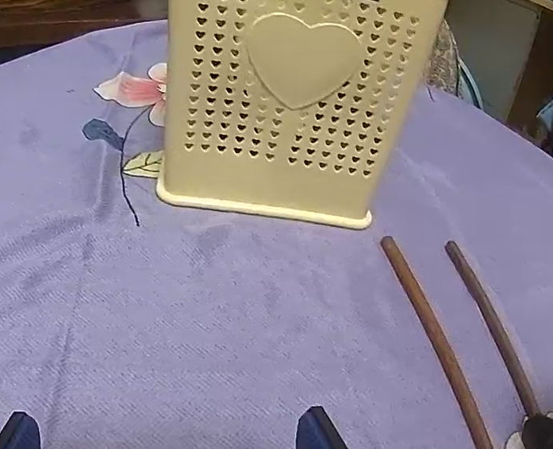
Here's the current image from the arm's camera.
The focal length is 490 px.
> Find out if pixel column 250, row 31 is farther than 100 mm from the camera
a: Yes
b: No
a
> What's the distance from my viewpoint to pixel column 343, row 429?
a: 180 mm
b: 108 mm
a
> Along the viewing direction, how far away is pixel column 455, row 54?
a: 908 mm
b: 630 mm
a
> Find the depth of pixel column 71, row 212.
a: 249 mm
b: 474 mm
a
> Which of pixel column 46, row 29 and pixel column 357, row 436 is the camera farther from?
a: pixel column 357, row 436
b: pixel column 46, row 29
b
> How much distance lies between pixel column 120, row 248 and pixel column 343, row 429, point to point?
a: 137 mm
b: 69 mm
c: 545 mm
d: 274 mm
a
